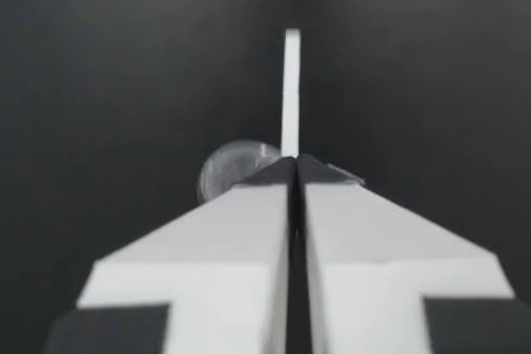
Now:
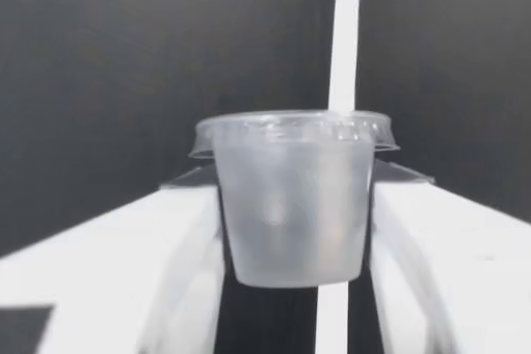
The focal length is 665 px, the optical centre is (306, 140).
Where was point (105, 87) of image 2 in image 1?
[147, 86]
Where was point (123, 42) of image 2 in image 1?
[154, 59]
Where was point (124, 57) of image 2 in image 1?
[156, 68]
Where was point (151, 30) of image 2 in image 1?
[171, 52]
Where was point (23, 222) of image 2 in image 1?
[108, 162]
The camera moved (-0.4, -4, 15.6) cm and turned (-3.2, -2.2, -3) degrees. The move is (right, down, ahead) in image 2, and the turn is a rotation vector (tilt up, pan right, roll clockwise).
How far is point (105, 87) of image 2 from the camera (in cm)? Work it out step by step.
In image 1: (147, 86)
Lens distortion: small
With the camera's turn undone = (147, 86) rotated by (3.2, 2.2, 3) degrees = (177, 41)
Disparity in x = 177 - 105 = 72 px
Pixels from centre = 177 - 306 = -129 px
Depth = (focal length × move right - pixels from centre × move ahead) / disparity = (665 × (-0.4) - (-129) × 15.6) / 72 = (-266 - (-2012.4)) / 72 = 1746.4 / 72 = 24.3 cm
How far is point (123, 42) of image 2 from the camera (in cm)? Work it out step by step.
In image 1: (154, 59)
Lens distortion: small
With the camera's turn undone = (154, 59) rotated by (3.2, 2.2, 3) degrees = (185, 15)
Disparity in x = 185 - 123 = 62 px
Pixels from centre = 185 - 306 = -121 px
Depth = (focal length × move right - pixels from centre × move ahead) / disparity = (665 × (-0.4) - (-121) × 15.6) / 62 = (-266 - (-1887.6)) / 62 = 1621.6 / 62 = 26.2 cm
